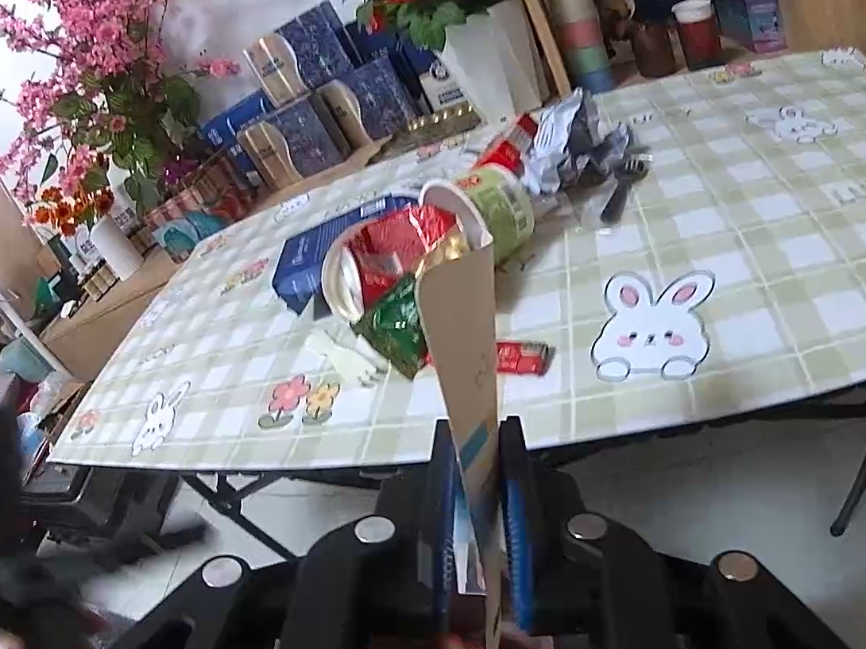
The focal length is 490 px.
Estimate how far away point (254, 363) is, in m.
0.433
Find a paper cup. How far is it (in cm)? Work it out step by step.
Position in the image: (489, 202)
Edge pixels: (455, 178), (527, 239)
Size in the image = √((527 - 455)² + (239 - 178)²) = 94 px
True size ≈ 7.1 cm
Distance = focal length · true size / size in the image = 490 · 7.1 / 94 = 37.0 cm
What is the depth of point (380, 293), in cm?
34.8
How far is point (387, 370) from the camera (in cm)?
34.9
